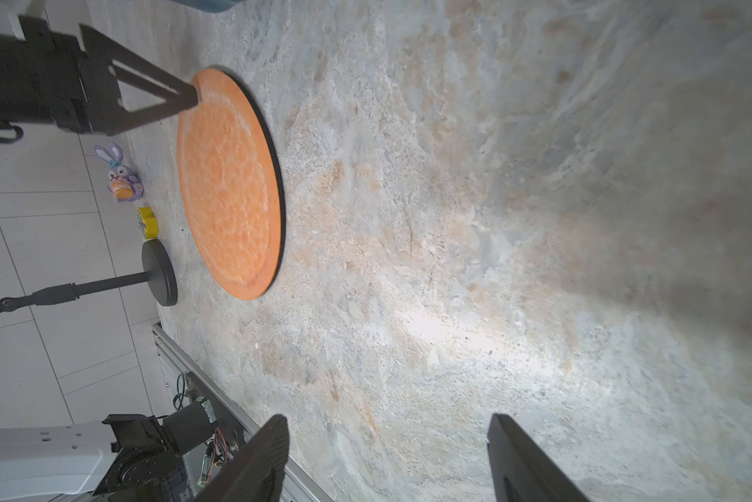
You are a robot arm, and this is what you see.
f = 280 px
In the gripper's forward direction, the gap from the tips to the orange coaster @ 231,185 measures 23.1 centimeters.
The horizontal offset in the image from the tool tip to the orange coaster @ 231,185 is 16.9 centimeters to the left.
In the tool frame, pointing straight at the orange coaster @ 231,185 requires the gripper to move up.
